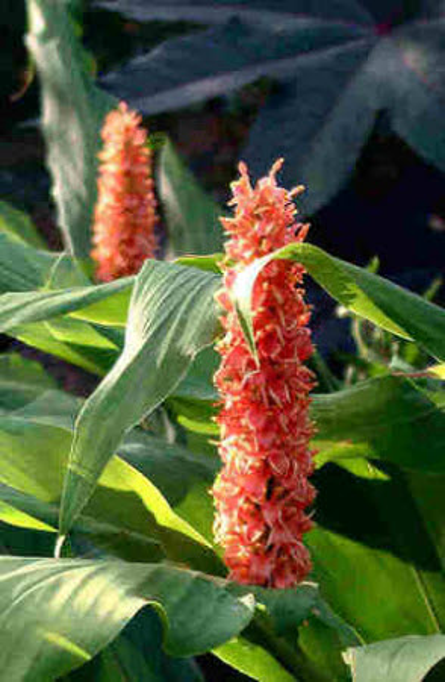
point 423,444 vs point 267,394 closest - Point 267,394.
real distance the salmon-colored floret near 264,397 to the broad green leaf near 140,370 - 8 cm.
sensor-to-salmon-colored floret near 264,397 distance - 113 cm.
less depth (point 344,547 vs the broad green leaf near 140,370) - The broad green leaf near 140,370.
